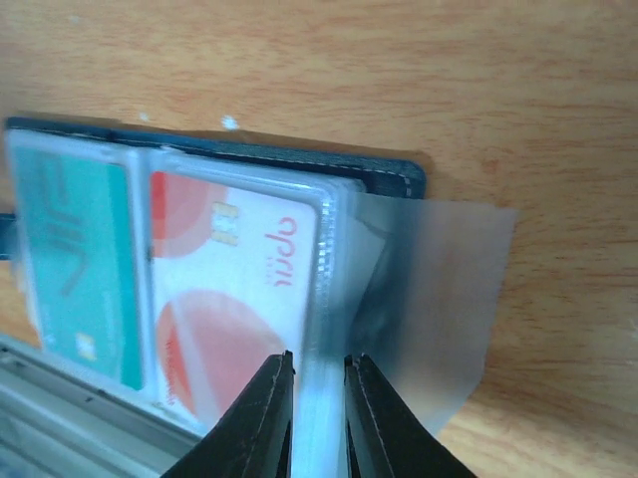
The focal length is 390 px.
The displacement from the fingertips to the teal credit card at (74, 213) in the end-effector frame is 8.3 centimetres to the left, 2.2 centimetres up and 5.0 centimetres forward.
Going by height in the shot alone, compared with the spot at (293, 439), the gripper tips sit higher.
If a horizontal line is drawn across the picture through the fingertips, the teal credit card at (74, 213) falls above it.
